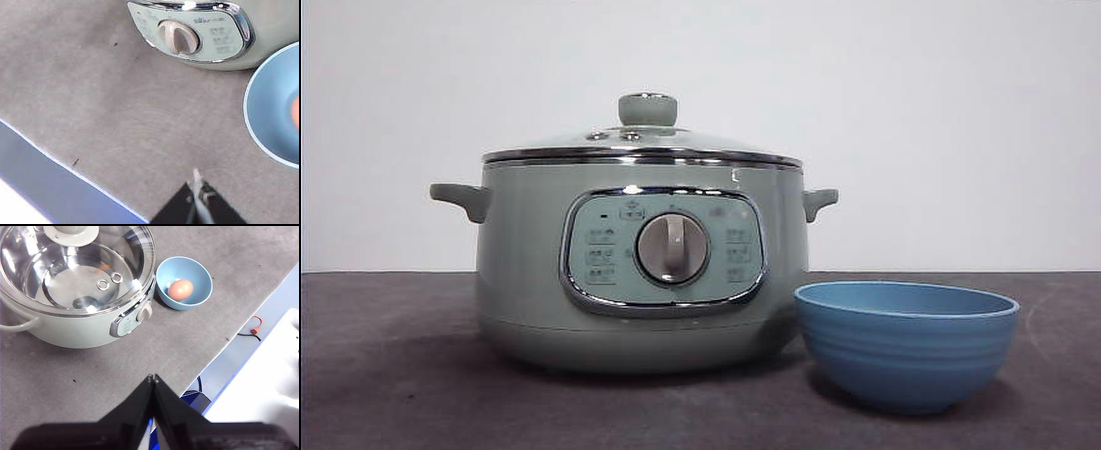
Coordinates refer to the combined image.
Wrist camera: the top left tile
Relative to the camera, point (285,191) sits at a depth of 338 millimetres.
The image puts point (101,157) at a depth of 437 millimetres.
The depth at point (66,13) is 582 millimetres.
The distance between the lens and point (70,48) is 542 millimetres.
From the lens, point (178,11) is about 332 millimetres away.
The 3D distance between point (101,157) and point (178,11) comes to 183 millimetres.
